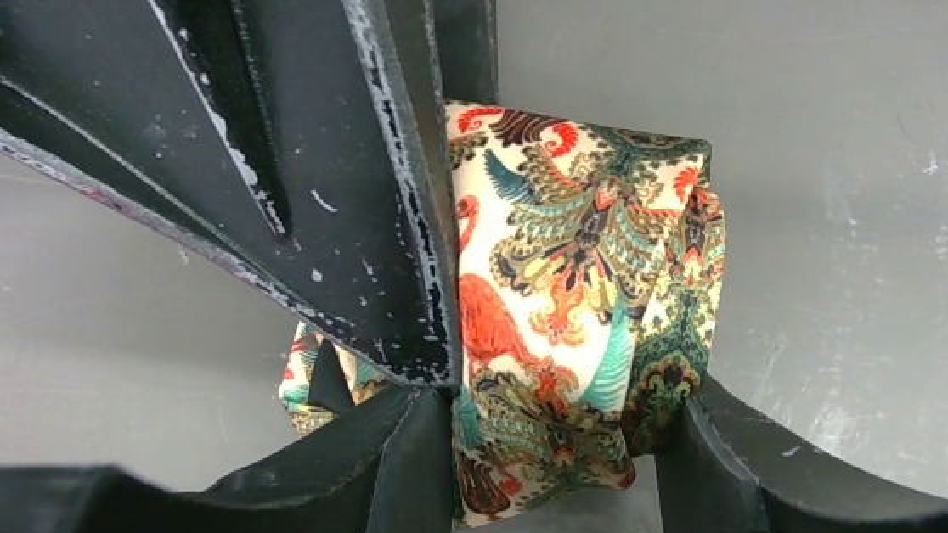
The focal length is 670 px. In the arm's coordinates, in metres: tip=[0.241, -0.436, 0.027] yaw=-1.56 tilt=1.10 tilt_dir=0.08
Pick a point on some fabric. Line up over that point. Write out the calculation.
Fabric: at (595, 223)
Spot straight below the gripper: (556, 356)
Offset right in the picture ~ 0.014 m
Offset up in the picture ~ 0.016 m
Picture right, in the arm's axes = (cos(yaw), sin(yaw)) = (cos(-1.56), sin(-1.56)) = (0.011, -1.000)
Picture up, in the arm's axes = (-sin(yaw), cos(yaw)) = (1.000, 0.011)
Move = offset right * picture right + offset up * picture up = 0.014 * (0.011, -1.000) + 0.016 * (1.000, 0.011) = (0.016, -0.014) m
Goal = tip + move = (0.241, -0.436) + (0.016, -0.014) = (0.257, -0.450) m
Length of the move = sqrt(0.016**2 + (-0.014)**2) = 0.021 m
Already lined up (within 0.02 m)? 0.021 >= 0.02, so no
